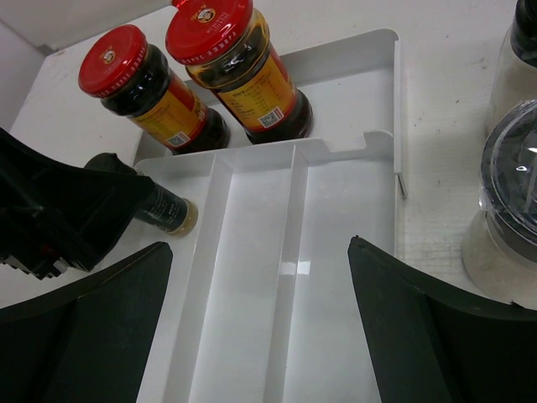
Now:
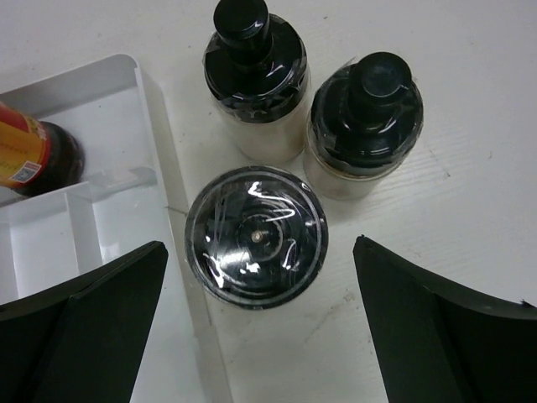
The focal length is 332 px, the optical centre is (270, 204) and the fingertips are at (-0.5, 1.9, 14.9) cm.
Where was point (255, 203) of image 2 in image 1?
out of view
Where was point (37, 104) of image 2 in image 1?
[294, 75]
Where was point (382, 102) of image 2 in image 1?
out of view
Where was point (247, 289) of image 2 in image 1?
out of view
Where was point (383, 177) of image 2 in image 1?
out of view
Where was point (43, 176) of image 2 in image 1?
[279, 128]
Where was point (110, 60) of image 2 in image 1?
[371, 34]
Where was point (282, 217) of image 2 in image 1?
out of view
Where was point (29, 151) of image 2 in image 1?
[282, 98]
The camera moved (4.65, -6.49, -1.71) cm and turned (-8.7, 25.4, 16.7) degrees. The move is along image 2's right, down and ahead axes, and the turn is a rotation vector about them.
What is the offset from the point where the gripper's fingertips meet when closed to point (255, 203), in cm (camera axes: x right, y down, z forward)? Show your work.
Same point in image 1: out of view, so can't triangulate
Depth by eye ≈ 14.4 cm
Right of the camera = (x − centre x) × depth ÷ focal length = (255 − 270) × 14.4 ÷ 332 = -0.7 cm
Down from the camera = (y − centre y) × depth ÷ focal length = (203 − 204) × 14.4 ÷ 332 = 0.0 cm
From the fingertips = (right, down, depth) − fingertips = (-0.7, 0.0, 14.4) − (-0.5, 1.9, 14.9) = (-0.2, -1.9, -0.5) cm
Between the fingers? maybe
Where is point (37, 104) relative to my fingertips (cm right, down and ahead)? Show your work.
Same point in image 1: (294, 75)
Lens distortion: small
Without the rotation = (294, 75) rotated by (8.7, -25.4, -16.7) degrees = (82, 18)
Shift in y = 18 − 104 = -86 px
Pixels from centre = 18 − 204 = -186 px
Depth = (focal length × move down − pixels from centre × move ahead) ÷ shift = (332 × (-6.49) − (-186) × (-1.71)) ÷ (-86) = (-2154.68 − 318.06) ÷ (-86) = -2472.74 ÷ (-86) = 28.8 cm
Right of the camera ≈ -20.6 cm
Down from the camera ≈ -8.8 cm
From the fingertips = (right, down, depth) − fingertips = (-20.6, -8.8, 28.8) − (-0.5, 1.9, 14.9) = (-20.1, -10.7, 13.9) cm
Between the fingers? no
